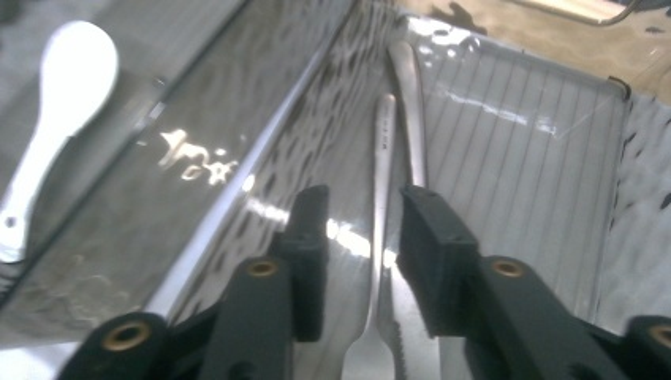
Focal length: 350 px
### The slim silver metal fork near (x=380, y=182) — depth? Roughly is fine. Tell me briefly.
I'd estimate 187 mm.

### How far does the camera sit from the silver metal knife near (x=407, y=102)? Roughly is fine. Tell me briefly.
It's roughly 199 mm from the lens.

### What's the distance from my viewpoint to pixel (x=337, y=132)? Roughly is fine. Tell me briefly.
Maybe 193 mm.

### Let me know the depth of pixel (x=29, y=30). Roughly is fine. Tell me briefly.
That's 202 mm.

### Of pixel (x=537, y=46) and pixel (x=510, y=228), which is a longer way from the camera? Tell me briefly.
Pixel (x=537, y=46), I'd say.

### Find the depth of pixel (x=109, y=62). Roughly is fine. Tell me briefly.
Roughly 193 mm.

